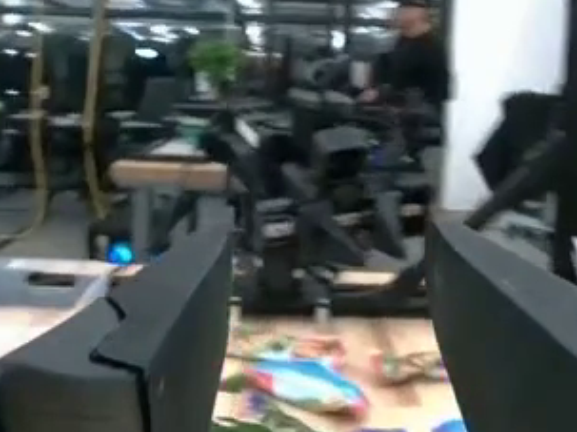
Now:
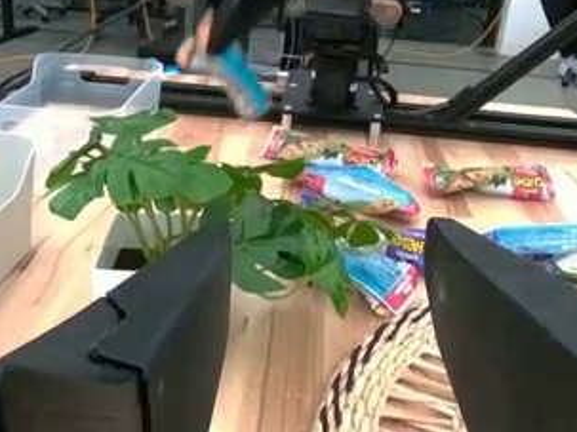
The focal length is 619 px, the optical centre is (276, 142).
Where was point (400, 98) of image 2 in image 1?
[345, 277]
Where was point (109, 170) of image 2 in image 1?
hidden
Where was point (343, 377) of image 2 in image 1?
out of view
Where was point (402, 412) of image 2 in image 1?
out of view
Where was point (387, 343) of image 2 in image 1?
out of view
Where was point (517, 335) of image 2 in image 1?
on the gripper
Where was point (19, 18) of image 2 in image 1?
out of view
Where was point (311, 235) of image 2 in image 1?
out of view
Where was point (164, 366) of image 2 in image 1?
on the gripper
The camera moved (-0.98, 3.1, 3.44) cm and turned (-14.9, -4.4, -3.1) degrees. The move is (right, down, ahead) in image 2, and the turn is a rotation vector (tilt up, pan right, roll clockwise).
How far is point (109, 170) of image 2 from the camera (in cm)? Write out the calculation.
In image 1: hidden, so can't triangulate
Estimated depth ≈ 29.2 cm
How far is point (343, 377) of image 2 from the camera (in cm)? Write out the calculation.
In image 1: out of view, so can't triangulate
Estimated depth ≈ 32.1 cm
